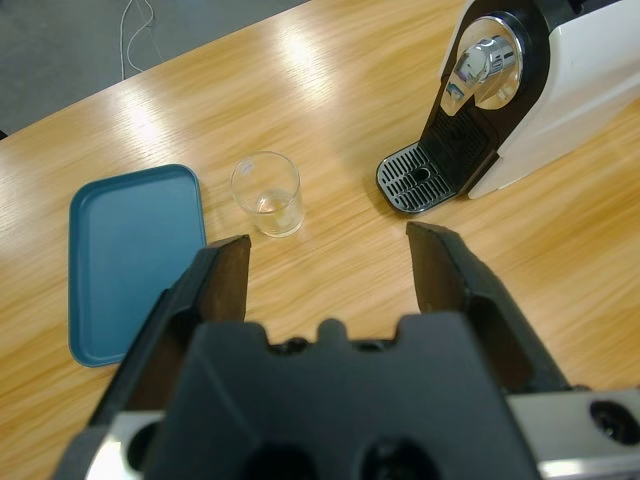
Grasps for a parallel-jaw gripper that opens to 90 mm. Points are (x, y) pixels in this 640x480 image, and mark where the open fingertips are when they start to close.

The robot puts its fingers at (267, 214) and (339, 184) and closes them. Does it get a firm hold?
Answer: No

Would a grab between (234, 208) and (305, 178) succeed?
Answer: Yes

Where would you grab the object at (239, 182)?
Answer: [[232, 207], [305, 174]]

